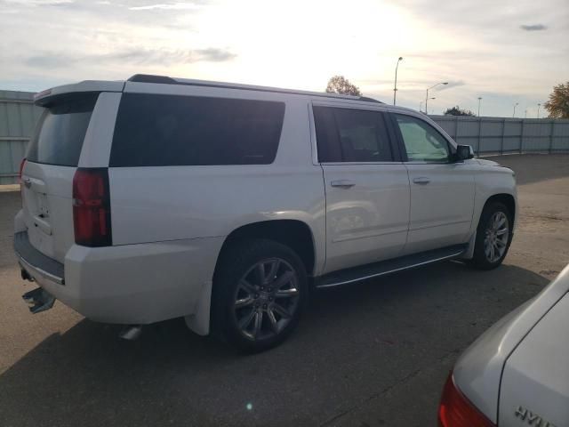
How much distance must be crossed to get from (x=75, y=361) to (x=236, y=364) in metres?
1.16

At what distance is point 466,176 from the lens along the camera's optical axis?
5.13m

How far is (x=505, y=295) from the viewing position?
4770 millimetres

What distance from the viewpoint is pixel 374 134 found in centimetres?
445

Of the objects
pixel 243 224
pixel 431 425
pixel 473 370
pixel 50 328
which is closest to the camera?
pixel 473 370

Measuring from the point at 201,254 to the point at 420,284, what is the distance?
2919mm

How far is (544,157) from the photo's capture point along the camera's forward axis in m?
27.7

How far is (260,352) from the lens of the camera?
11.6ft

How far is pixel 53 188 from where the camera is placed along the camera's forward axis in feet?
9.82

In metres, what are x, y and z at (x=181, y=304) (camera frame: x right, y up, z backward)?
(-0.67, -0.59, -3.12)

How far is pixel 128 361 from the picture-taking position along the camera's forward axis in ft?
11.2

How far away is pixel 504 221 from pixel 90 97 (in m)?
4.79

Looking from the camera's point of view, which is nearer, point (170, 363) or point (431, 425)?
point (431, 425)

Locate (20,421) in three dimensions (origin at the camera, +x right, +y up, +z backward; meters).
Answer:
(-1.50, -1.18, -2.71)

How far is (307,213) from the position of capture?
3633 millimetres

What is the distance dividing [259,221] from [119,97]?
1230 mm

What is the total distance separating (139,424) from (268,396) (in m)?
0.77

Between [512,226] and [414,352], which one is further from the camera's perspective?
[512,226]

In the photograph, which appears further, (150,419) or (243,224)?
(243,224)

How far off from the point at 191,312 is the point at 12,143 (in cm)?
1145

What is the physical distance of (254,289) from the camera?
3.46 meters

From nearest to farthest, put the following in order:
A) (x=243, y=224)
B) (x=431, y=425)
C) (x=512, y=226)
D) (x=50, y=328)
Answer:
(x=431, y=425), (x=243, y=224), (x=50, y=328), (x=512, y=226)

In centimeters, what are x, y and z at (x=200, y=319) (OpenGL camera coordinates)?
(-56, -71, -320)
